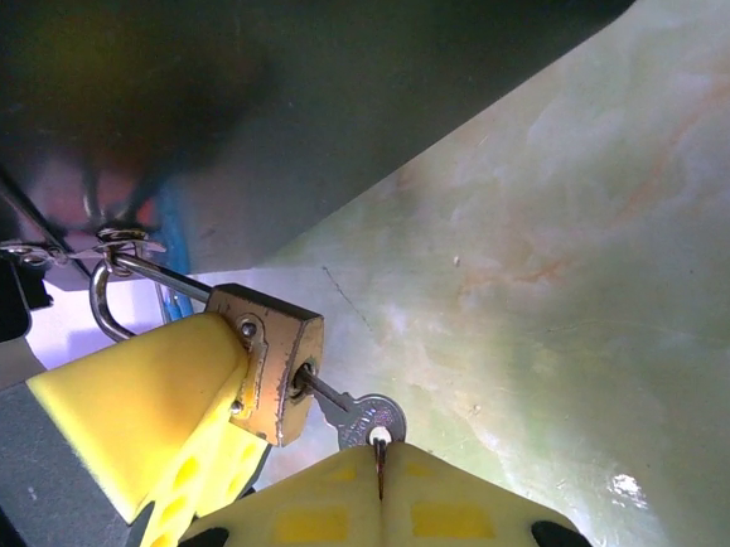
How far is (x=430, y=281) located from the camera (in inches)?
5.06

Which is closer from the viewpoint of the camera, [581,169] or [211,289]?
[581,169]

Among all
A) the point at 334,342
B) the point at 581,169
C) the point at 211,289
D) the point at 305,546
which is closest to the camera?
the point at 305,546

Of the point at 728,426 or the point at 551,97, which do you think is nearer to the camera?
the point at 728,426

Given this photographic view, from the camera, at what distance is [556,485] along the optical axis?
0.098 metres

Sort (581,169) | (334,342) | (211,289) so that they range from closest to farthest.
(581,169) → (211,289) → (334,342)

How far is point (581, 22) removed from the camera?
0.259ft

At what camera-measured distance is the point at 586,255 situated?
0.289 ft

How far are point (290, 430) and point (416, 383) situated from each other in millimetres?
43

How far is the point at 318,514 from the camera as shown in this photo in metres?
0.071

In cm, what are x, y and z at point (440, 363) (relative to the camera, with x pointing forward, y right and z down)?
(12.8, 2.0, 2.4)

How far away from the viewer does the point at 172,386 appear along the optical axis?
0.320 ft

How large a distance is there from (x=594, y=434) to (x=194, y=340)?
0.264ft

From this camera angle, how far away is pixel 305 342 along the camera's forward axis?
0.104 meters

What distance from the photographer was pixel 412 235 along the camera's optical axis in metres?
0.133

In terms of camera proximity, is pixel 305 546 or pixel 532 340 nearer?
pixel 305 546

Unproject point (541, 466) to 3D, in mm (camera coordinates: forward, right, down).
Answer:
(101, 37, 40)

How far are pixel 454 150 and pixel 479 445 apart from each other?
0.233ft

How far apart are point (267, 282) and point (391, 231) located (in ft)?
0.367

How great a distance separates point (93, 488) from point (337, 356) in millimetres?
98

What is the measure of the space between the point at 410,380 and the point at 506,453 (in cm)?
3.7

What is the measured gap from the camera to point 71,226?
0.395ft

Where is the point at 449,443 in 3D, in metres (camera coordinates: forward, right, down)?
(0.128, 0.022, 0.044)
